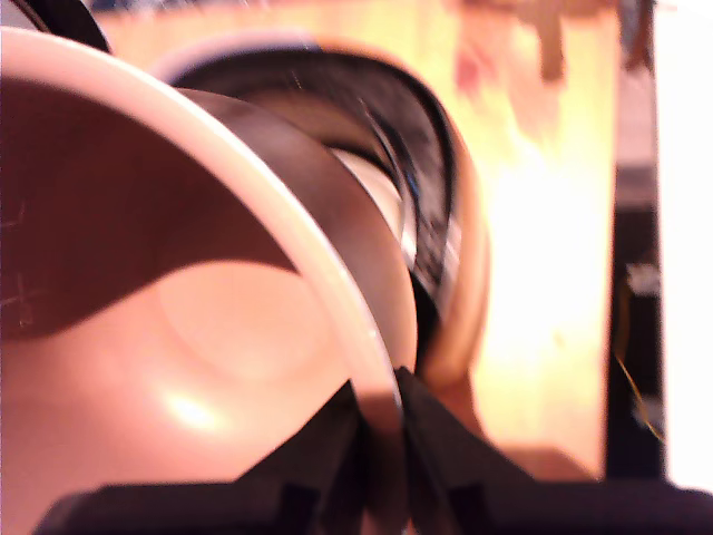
does the camera sit more than 300 millimetres from the spot at pixel [593, 139]
Format: JSON
Answer:
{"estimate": true}
Need depth of the spot at pixel [604, 81] from the camera. Give it in mm. Format: JSON
Answer:
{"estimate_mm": 417}
What's the length of the vector from the spot at pixel [593, 139] to the spot at pixel [531, 441]? Give it in mm. Format: JSON
Answer:
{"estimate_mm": 247}
How far away from the viewer does the spot at pixel [683, 313] sit? Give it in mm. Format: JSON
Answer:
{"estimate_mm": 371}
Depth reading at the spot at pixel [627, 17]? Give it in mm. Format: JSON
Answer:
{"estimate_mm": 424}
